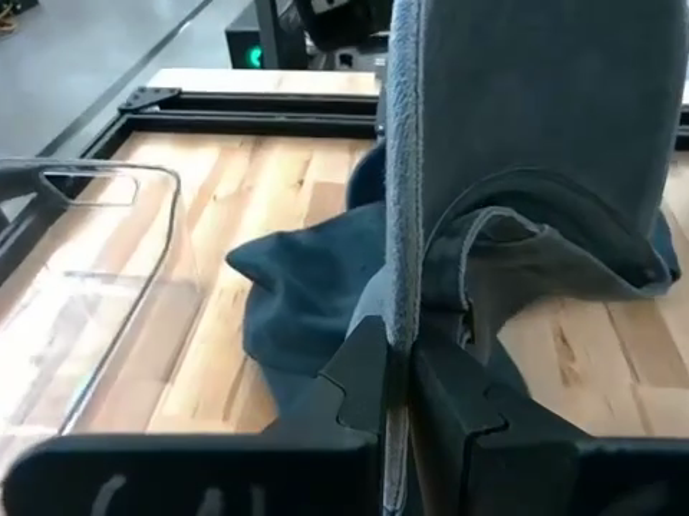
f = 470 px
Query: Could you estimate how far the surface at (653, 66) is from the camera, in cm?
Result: Estimated at 14.0 cm.
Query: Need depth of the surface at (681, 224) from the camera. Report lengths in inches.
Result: Depth: 16.7 in.
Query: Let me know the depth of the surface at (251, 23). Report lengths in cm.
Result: Maybe 193.1 cm.
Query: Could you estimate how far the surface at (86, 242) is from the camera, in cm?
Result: Its depth is about 44.1 cm.
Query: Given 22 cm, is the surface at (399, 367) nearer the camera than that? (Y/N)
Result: Y
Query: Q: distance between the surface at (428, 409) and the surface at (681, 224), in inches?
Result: That's roughly 18.3 in.
